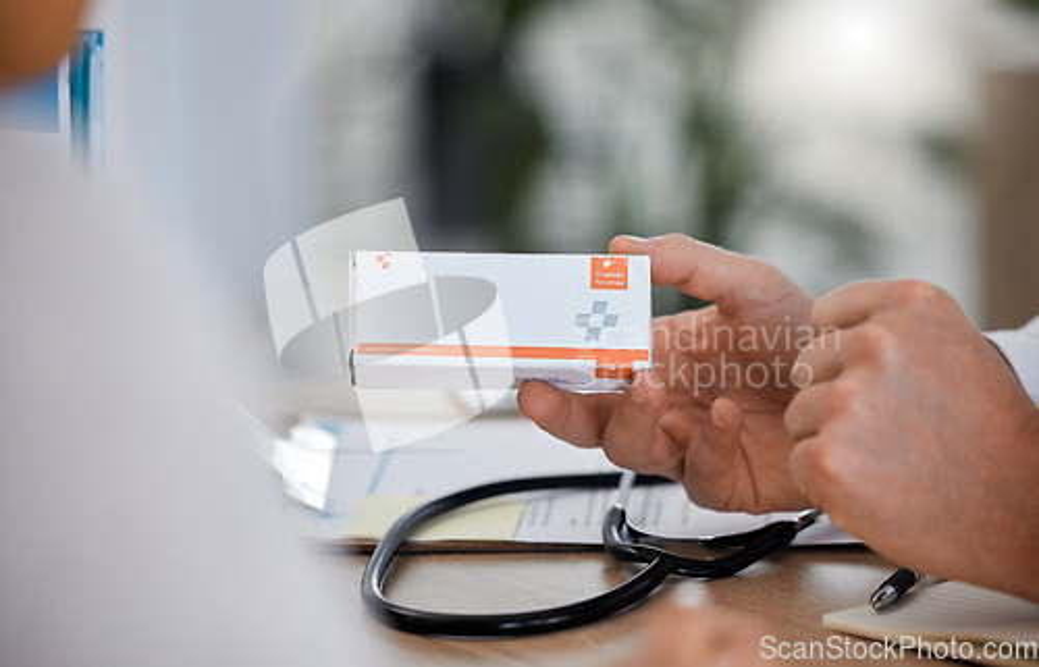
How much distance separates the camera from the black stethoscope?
67.8 centimetres
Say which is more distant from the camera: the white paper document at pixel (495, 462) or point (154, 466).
the white paper document at pixel (495, 462)
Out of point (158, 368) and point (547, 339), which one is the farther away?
point (547, 339)
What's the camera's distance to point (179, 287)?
45.2 centimetres
